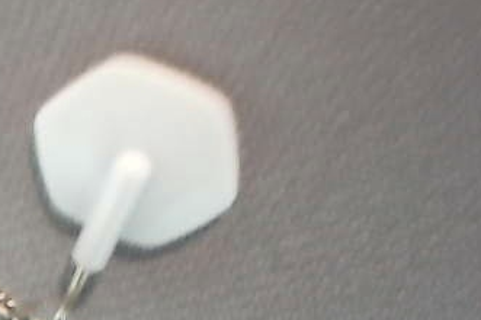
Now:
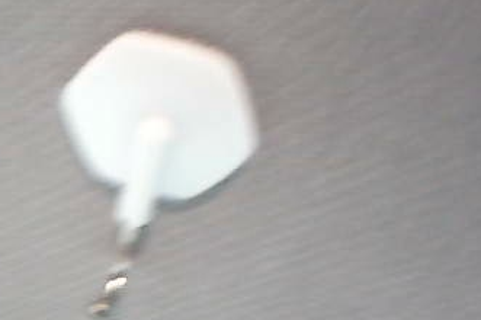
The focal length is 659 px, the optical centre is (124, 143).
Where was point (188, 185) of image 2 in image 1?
[154, 232]
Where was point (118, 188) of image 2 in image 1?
[76, 227]
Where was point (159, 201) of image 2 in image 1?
[118, 246]
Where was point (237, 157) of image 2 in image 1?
[215, 208]
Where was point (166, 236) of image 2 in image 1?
[117, 287]
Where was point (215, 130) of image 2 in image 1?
[198, 173]
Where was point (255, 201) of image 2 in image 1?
[223, 258]
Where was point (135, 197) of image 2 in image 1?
[97, 239]
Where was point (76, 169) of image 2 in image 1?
[32, 202]
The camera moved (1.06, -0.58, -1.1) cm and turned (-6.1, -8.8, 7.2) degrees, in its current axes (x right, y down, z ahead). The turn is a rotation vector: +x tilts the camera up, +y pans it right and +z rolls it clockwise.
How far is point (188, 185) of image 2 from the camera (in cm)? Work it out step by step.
Same point in image 1: (154, 232)
Lens distortion: small
Corrected for the turn = (154, 232) rotated by (6.1, 8.8, -7.2) degrees = (263, 152)
Shift in x = 263 - 188 = 75 px
Pixels from centre = 263 - 124 = 139 px
Depth = (focal length * move right - pixels from centre * move ahead) / shift = (659 * 1.06 - 139 * (-1.1)) / 75 = (698.54 - (-152.9)) / 75 = 851.44 / 75 = 11.4 cm
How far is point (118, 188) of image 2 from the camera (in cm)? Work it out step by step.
Same point in image 1: (76, 227)
Lens distortion: small
Corrected for the turn = (76, 227) rotated by (6.1, 8.8, -7.2) degrees = (184, 155)
Shift in x = 184 - 118 = 66 px
Pixels from centre = 184 - 124 = 60 px
Depth = (focal length * move right - pixels from centre * move ahead) / shift = (659 * 1.06 - 60 * (-1.1)) / 66 = (698.54 - (-66)) / 66 = 764.54 / 66 = 11.6 cm
